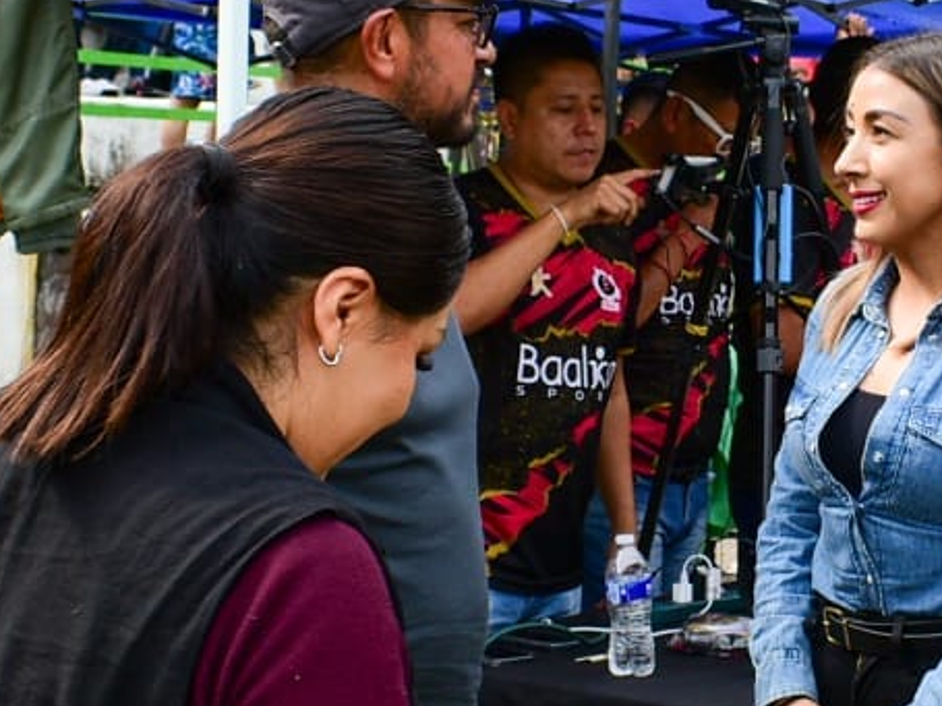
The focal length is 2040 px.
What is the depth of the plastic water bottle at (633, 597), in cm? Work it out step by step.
Opposite edges: (627, 534), (632, 677)
True size ≈ 26.6 cm
Size in the image = sqrt((632 - 627)^2 + (677 - 534)^2) = 143 px
Depth = focal length * true size / size in the image = 2040 * 26.6 / 143 = 379.5 cm
